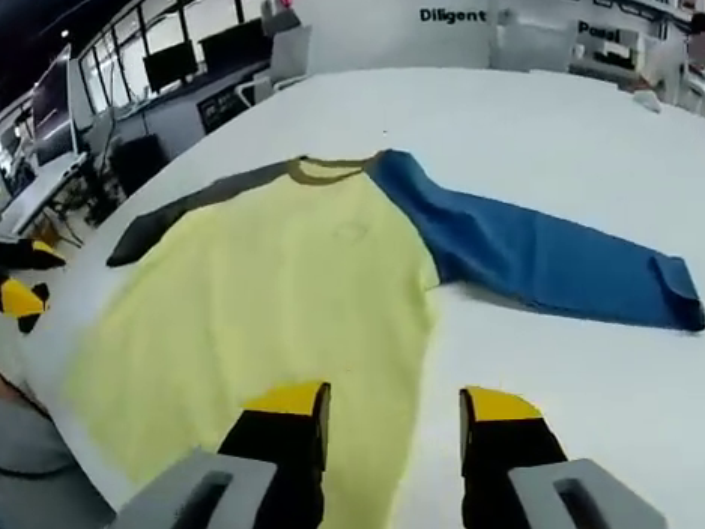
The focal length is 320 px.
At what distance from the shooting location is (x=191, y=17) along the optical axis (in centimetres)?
273.2

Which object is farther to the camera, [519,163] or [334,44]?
[334,44]

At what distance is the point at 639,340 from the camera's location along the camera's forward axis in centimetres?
16.0

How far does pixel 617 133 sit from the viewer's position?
15.63 inches

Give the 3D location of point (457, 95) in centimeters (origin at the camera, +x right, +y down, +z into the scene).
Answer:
(22.5, -37.2, 59.8)

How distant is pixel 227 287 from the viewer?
28.1 cm

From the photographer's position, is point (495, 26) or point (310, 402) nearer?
point (310, 402)

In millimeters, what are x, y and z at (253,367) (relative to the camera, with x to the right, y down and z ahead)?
(-74, 76, 217)

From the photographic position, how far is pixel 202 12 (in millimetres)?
2670

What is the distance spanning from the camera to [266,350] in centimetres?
22.5

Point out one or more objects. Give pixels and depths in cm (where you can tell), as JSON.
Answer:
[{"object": "dark grey sleeve", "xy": [182, 209]}, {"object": "bench", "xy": [659, 152]}, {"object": "blue sleeve", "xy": [550, 265], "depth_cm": 23.0}]

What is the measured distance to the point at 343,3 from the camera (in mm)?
1973

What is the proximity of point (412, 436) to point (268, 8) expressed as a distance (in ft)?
9.161

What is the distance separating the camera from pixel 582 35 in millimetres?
1461

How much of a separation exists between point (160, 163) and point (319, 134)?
224.3 cm

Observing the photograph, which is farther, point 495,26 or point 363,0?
point 363,0

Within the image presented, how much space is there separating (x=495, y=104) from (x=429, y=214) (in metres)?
0.414

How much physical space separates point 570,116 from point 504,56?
1.385m
